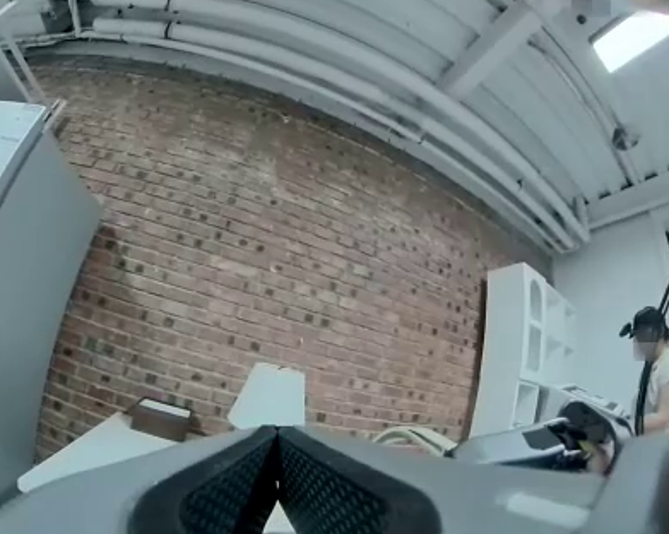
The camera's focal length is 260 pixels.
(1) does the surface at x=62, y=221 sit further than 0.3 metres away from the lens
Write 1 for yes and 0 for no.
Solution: 1
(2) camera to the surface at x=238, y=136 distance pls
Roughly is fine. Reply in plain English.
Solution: I'd estimate 1.2 metres.
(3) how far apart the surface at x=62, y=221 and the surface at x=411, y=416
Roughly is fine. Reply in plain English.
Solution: They're about 1.7 metres apart.
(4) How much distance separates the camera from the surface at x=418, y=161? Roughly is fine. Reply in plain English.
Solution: Close to 1.8 metres.
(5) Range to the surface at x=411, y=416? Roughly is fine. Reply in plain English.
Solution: Around 1.2 metres.
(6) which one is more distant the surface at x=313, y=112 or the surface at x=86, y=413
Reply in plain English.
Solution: The surface at x=313, y=112 is the more distant one.
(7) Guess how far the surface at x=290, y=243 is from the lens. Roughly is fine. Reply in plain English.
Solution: 1.2 metres, roughly.
